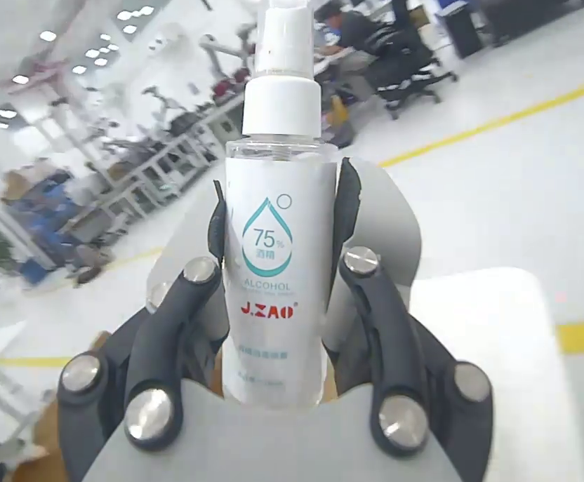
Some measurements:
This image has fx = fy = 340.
Input: Along the optical axis, what's the offset from the surface at [552, 331] to the surface at [581, 131]?
Output: 1.05 m.
Input: Along the optical axis, what's the offset from the surface at [95, 261] to the surface at [209, 168]?
Output: 1.08 m.
Input: Along the optical axis, what's the offset from the surface at [534, 130] to the surface at [194, 136]?
Output: 3.73 m.
Input: What's the distance to the surface at [201, 277] from the camera position?
Output: 0.09 m.
Input: How far does the surface at [534, 130] sit from the surface at [209, 168]?
Output: 4.51 m.
